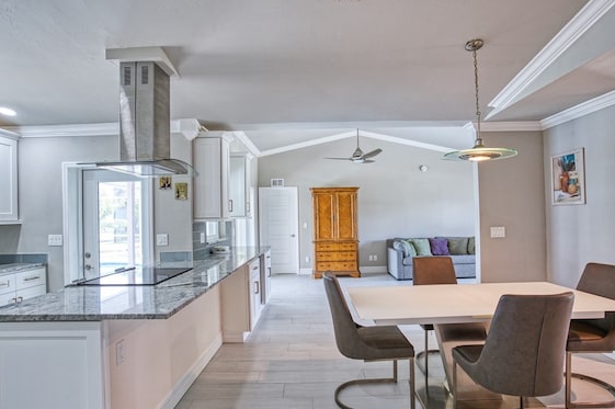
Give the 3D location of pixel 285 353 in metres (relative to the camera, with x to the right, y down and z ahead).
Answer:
(-0.21, 1.46, 3.32)

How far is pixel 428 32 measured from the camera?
2.06 meters

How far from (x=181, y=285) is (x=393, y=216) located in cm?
637

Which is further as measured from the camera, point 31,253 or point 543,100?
point 31,253

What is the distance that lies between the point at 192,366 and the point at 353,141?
251 inches

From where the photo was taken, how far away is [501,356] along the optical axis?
1778mm

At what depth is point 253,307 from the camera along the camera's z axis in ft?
12.8

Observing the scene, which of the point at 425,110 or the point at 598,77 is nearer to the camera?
the point at 598,77

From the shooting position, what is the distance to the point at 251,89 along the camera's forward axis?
9.67 feet

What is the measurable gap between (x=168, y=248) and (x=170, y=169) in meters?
1.46

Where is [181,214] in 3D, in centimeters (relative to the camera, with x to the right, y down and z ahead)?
(-133, 11, 366)

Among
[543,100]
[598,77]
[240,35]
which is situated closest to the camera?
[240,35]

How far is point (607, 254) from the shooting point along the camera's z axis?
3.06 m

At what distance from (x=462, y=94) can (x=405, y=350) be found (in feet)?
7.44

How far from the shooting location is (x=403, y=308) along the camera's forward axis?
2.15 m

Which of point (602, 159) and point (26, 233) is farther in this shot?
point (26, 233)

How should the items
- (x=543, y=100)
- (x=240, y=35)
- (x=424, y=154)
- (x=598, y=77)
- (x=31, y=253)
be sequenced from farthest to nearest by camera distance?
(x=424, y=154), (x=31, y=253), (x=543, y=100), (x=598, y=77), (x=240, y=35)

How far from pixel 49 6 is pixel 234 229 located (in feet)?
13.4

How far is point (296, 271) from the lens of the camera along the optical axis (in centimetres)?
796

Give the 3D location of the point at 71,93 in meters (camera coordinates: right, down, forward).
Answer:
(-1.97, -0.93, 2.95)

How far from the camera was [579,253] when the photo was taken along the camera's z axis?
11.1 ft

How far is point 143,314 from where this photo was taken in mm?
1575

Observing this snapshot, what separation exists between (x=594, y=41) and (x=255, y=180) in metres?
6.50
